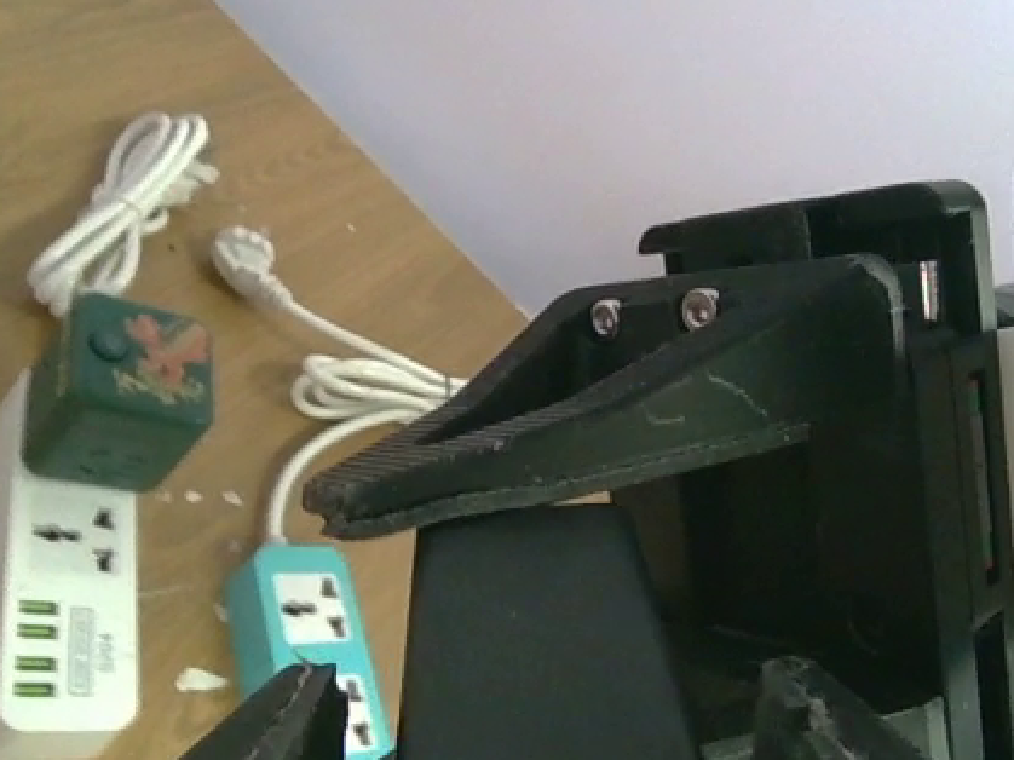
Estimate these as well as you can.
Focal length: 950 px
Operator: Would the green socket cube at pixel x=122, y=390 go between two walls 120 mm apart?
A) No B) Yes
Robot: B
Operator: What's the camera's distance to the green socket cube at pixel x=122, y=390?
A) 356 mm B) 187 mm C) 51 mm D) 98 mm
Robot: A
